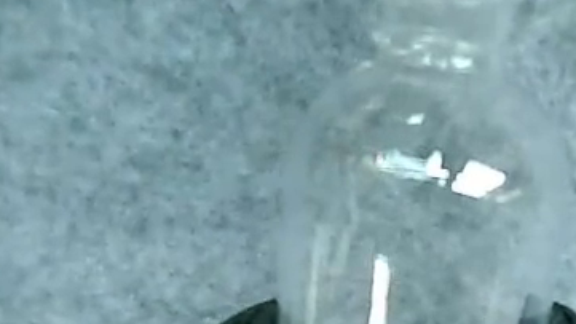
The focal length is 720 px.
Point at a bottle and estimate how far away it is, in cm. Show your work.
Position in the image: (426, 198)
Opposite edges: (282, 255), (552, 273)
Apparent size = sqrt((552 - 282)^2 + (273 - 255)^2) = 271 px
Real size: about 4.8 cm
Depth = focal length * real size / apparent size = 720 * 4.8 / 271 = 12.8 cm
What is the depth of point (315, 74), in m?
0.118
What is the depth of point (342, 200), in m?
0.119
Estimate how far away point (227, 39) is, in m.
0.116
